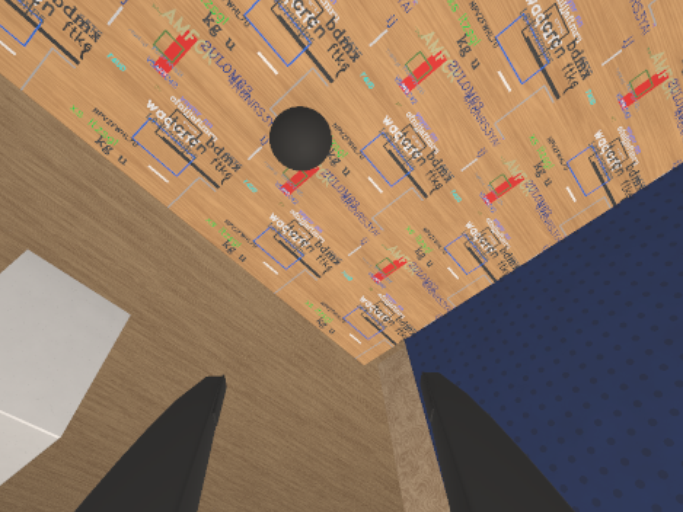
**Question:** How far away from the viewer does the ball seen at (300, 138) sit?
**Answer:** Estimated at 0.370m.

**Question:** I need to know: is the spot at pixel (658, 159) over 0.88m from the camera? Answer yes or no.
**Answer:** No

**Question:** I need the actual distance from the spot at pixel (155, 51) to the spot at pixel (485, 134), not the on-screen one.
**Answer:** roughly 0.343m

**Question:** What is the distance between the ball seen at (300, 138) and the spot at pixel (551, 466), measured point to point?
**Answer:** Around 0.524m, point to point.

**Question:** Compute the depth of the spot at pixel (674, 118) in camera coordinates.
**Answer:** Roughly 0.445m.

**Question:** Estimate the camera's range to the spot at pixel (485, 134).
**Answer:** I'd say 0.441m.

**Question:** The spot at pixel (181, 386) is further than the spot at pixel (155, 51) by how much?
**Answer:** I'd say 1.493m.

